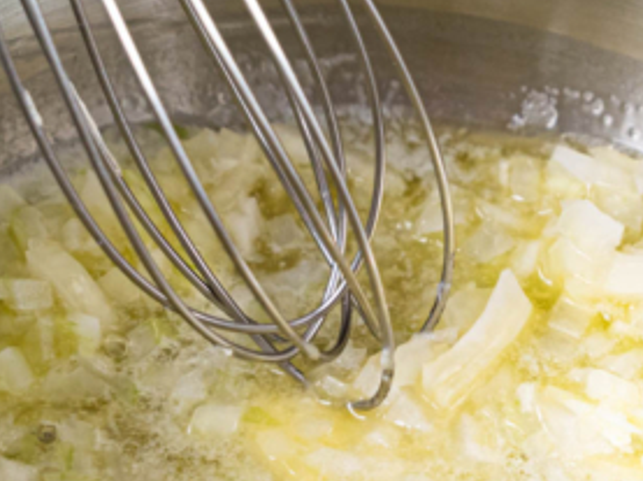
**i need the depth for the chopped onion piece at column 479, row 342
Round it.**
Roughly 29 centimeters

